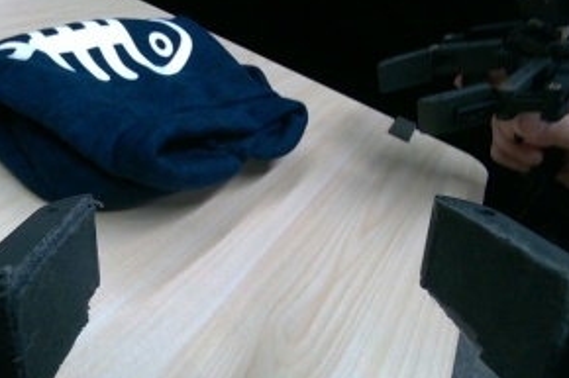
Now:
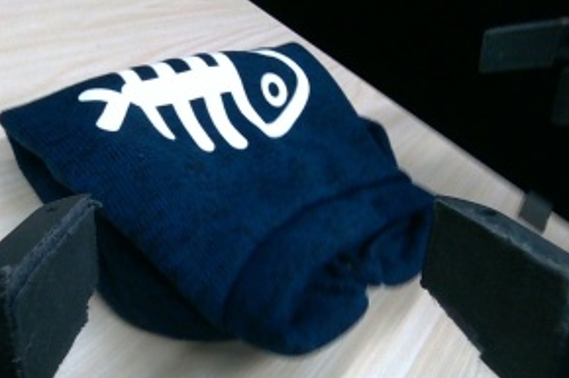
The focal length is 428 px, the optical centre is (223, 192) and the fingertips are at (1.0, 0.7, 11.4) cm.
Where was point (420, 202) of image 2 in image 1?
[285, 107]
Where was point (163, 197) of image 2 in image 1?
[62, 91]
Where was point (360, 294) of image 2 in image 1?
[232, 159]
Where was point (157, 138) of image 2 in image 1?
[60, 68]
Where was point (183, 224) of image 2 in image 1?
[78, 106]
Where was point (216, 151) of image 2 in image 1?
[111, 81]
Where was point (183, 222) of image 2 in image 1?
[78, 105]
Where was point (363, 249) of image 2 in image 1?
[239, 138]
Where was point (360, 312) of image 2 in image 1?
[232, 168]
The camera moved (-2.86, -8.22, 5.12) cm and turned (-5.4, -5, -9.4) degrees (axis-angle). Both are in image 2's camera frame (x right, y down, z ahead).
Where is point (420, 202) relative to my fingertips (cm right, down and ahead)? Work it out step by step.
Same point in image 1: (285, 107)
Lens distortion: small
With the camera's turn undone = (285, 107) rotated by (5.4, 5, 9.4) degrees = (343, 77)
Parallax in y = 77 - 202 = -125 px
Pixels from centre = 77 - 192 = -115 px
Depth = (focal length × move down - pixels from centre × move ahead) / parallax = (428 × (-8.22) - (-115) × 5.12) / (-125) = (-3518.16 - (-588.8)) / (-125) = -2929.36 / (-125) = 23.4 cm
Right of the camera = (x - centre x) × depth / focal length = (420 - 223) × 23.4 / 428 = 10.8 cm
Down from the camera = (y - centre y) × depth / focal length = (202 - 192) × 23.4 / 428 = 0.5 cm
From the fingertips = (right, down, depth) - fingertips = (10.8, 0.5, 23.4) - (1.0, 0.7, 11.4) = (9.8, -0.2, 12.0) cm
Is that point where the fingertips would close? no
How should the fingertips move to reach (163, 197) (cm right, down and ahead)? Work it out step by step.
Same point in image 1: (62, 91)
Lens distortion: small
With the camera's turn undone = (62, 91) rotated by (5.4, 5, 9.4) degrees = (121, 29)
Parallax in y = 29 - 197 = -168 px
Pixels from centre = 29 - 192 = -163 px
Depth = (focal length × move down - pixels from centre × move ahead) / parallax = (428 × (-8.22) - (-163) × 5.12) / (-168) = (-3518.16 - (-834.56)) / (-168) = -2683.6 / (-168) = 16.0 cm
Right of the camera = (x - centre x) × depth / focal length = (163 - 223) × 16.0 / 428 = -2.2 cm
Down from the camera = (y - centre y) × depth / focal length = (197 - 192) × 16.0 / 428 = 0.2 cm
From the fingertips = (right, down, depth) - fingertips = (-2.2, 0.2, 16.0) - (1.0, 0.7, 11.4) = (-3.2, -0.5, 4.6) cm
Is that point where the fingertips would close? no
